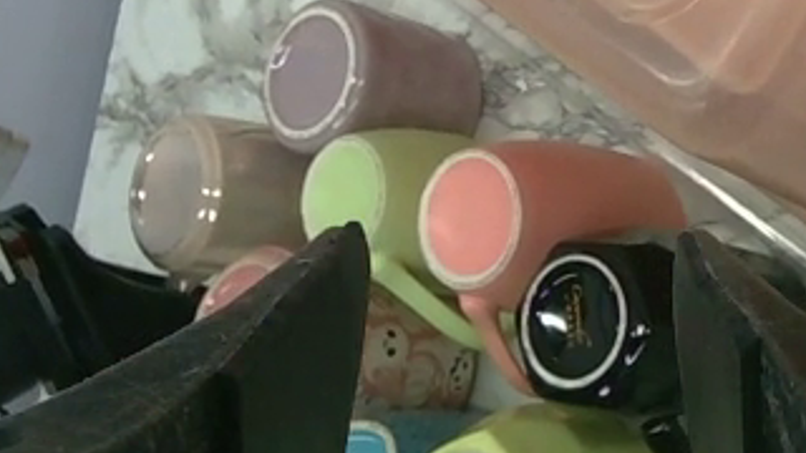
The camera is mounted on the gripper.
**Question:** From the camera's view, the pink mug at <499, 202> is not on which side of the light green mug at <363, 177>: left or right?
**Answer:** Left.

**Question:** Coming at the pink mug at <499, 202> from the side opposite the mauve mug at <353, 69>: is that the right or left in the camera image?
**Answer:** Right.

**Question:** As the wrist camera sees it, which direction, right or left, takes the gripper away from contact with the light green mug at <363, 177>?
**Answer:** Right.

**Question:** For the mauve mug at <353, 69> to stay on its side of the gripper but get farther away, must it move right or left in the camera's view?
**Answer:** Left.

